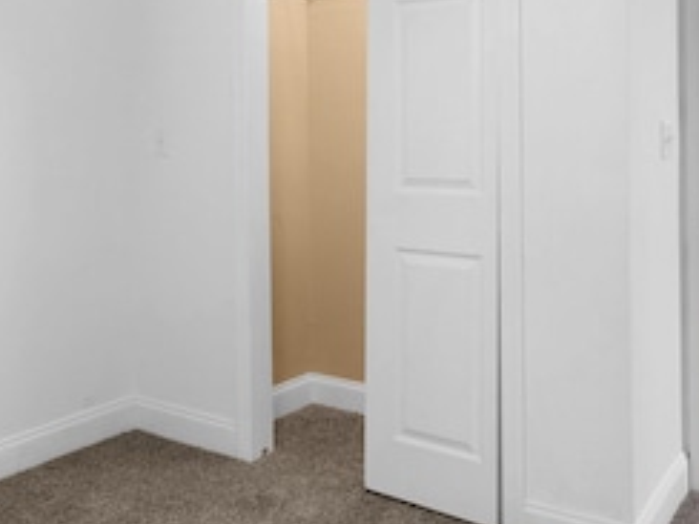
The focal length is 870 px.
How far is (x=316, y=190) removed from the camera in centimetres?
387

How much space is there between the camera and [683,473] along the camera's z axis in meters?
3.03

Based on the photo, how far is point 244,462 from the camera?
3.21 meters

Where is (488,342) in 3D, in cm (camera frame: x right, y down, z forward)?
(40, 23, 274)

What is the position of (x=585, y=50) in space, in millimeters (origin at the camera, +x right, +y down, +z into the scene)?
(635, -587, 2438)

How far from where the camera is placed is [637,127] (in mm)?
2480

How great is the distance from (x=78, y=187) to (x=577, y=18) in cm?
185

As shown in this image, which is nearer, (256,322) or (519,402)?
(519,402)

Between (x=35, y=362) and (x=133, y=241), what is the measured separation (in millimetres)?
617

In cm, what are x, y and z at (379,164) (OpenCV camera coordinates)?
(9, -33, 288)

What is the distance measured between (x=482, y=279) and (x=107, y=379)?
1.55m

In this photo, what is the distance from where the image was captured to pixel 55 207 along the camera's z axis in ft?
10.1

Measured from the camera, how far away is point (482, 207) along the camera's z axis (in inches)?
106

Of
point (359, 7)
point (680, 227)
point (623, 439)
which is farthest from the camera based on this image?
point (359, 7)

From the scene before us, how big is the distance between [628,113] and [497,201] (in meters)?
0.45

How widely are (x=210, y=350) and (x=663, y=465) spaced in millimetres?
1532

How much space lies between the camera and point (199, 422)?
3.32m

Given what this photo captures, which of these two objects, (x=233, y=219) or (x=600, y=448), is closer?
(x=600, y=448)

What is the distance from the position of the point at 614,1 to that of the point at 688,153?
2.66 feet

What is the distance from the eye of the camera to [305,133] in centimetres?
383

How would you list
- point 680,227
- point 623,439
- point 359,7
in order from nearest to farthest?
point 623,439, point 680,227, point 359,7

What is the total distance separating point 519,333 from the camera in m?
2.64
